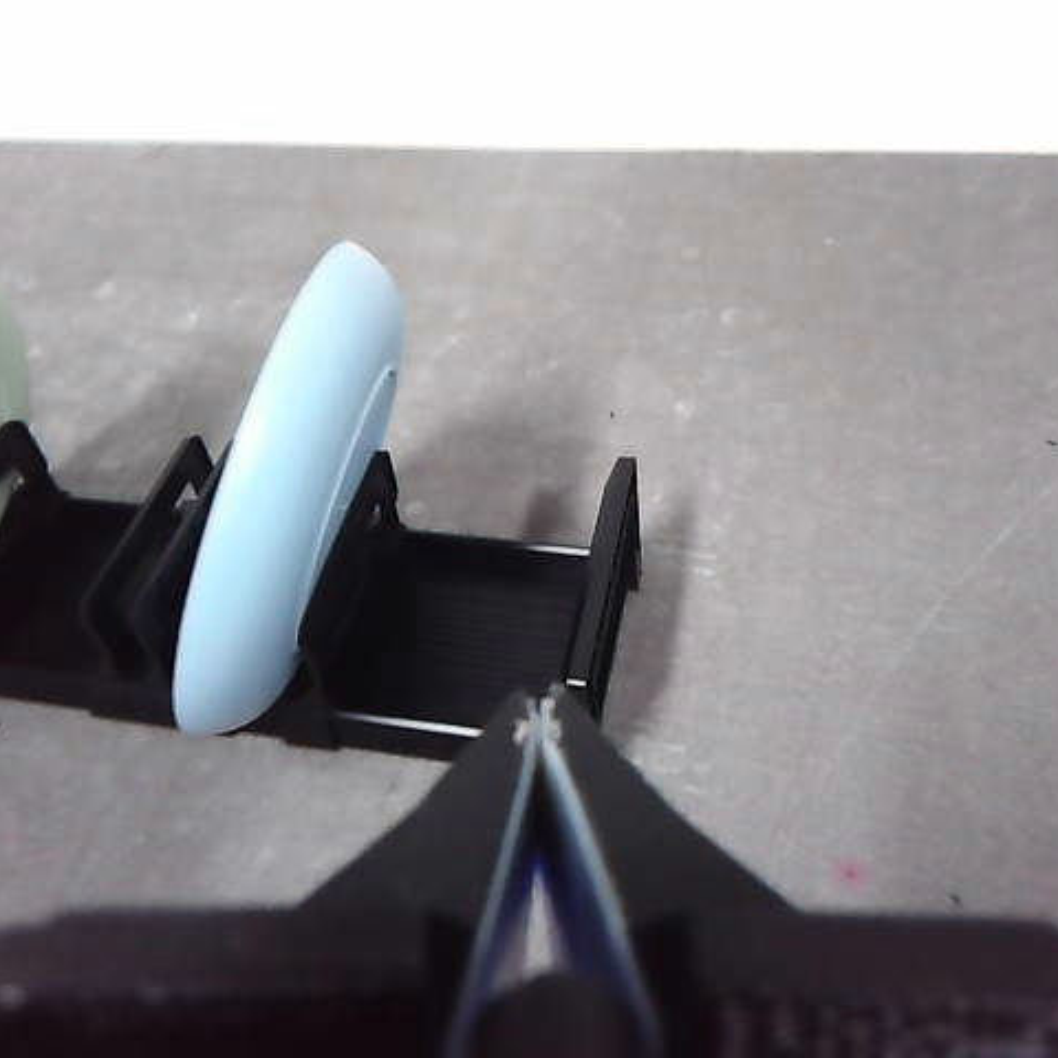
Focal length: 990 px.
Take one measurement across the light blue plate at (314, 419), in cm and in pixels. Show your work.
Actual span ≈ 18.0 cm
Edges: (195, 732), (377, 261)
Apparent span = √((377 − 195)² + (732 − 261)²) = 505 px
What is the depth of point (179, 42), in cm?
77.0
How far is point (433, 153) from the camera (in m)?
0.772
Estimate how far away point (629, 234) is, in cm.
67.3
